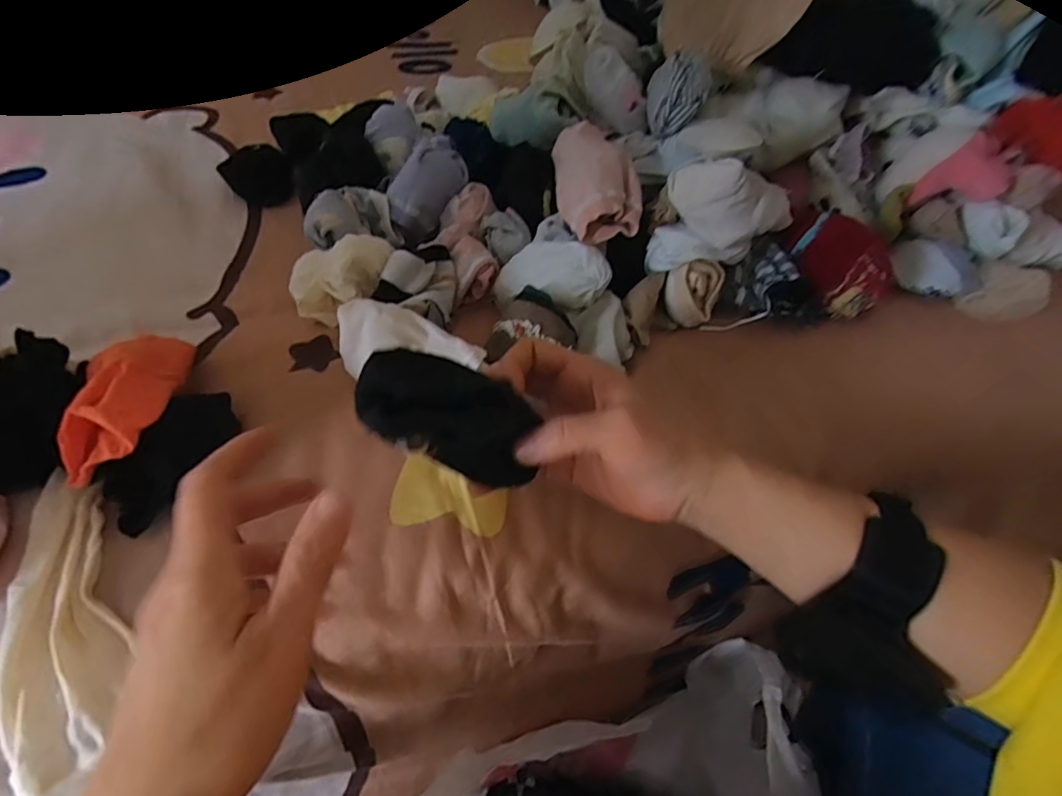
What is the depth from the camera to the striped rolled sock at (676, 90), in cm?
47.8
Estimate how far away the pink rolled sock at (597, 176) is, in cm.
45.9
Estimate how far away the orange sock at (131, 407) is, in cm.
34.6
